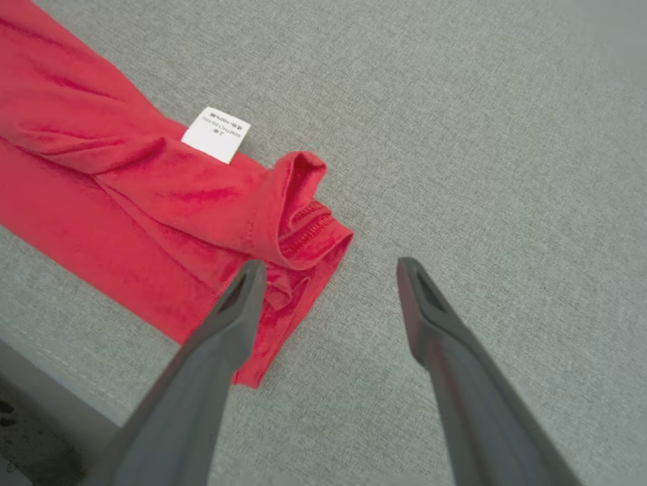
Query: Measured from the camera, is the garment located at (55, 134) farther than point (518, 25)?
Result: No
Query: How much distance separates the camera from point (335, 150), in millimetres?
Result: About 209 millimetres
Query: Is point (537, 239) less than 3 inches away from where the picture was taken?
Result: No
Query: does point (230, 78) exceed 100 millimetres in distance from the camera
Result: Yes
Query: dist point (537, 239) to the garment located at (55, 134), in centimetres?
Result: About 28.4 centimetres
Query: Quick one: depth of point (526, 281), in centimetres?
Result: About 20.7 centimetres
